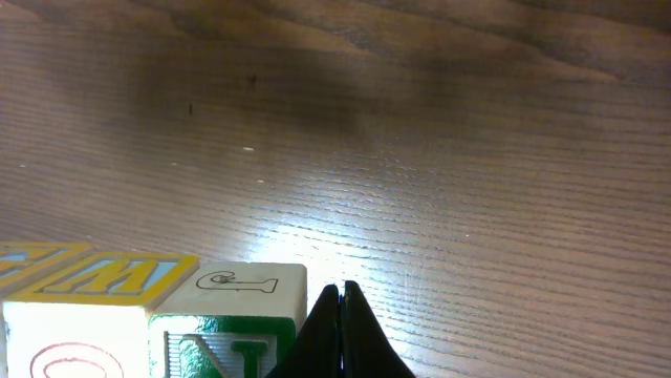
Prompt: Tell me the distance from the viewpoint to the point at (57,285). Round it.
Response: Estimated at 0.07 m.

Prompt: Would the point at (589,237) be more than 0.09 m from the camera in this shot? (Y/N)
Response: Y

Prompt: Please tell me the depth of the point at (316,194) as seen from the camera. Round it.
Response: Depth: 0.17 m.

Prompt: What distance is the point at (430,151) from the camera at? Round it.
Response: Approximately 0.16 m.

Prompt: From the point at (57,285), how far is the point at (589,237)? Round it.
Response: ~0.20 m

